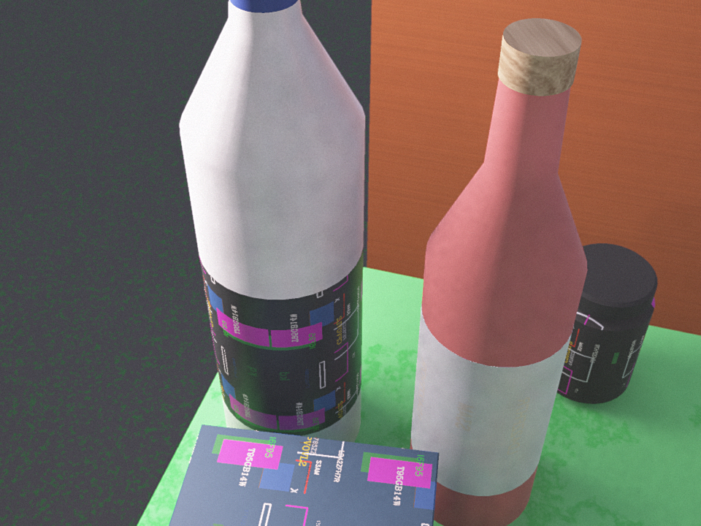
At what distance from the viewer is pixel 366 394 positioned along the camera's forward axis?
591mm

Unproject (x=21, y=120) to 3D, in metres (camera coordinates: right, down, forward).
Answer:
(-0.865, -0.373, 2.308)

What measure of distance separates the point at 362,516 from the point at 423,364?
0.267 ft

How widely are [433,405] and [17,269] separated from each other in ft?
5.328

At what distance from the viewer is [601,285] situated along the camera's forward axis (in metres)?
0.530

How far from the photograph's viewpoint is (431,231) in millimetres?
1040

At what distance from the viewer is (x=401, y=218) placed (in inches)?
40.94

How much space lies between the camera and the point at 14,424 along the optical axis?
159.3 cm

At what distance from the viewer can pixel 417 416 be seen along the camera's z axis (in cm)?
48.5

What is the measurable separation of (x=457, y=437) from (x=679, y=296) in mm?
628

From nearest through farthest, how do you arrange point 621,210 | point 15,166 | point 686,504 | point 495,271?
point 495,271 < point 686,504 < point 621,210 < point 15,166

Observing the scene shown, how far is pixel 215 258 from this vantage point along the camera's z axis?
0.437m

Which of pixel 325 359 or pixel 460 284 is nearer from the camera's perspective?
pixel 460 284

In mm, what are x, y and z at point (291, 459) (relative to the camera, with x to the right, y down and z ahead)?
(-31, 103, 461)

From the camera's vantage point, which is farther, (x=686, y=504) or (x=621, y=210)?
(x=621, y=210)

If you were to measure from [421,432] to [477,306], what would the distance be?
0.120m

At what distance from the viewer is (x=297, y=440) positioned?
18.48 inches
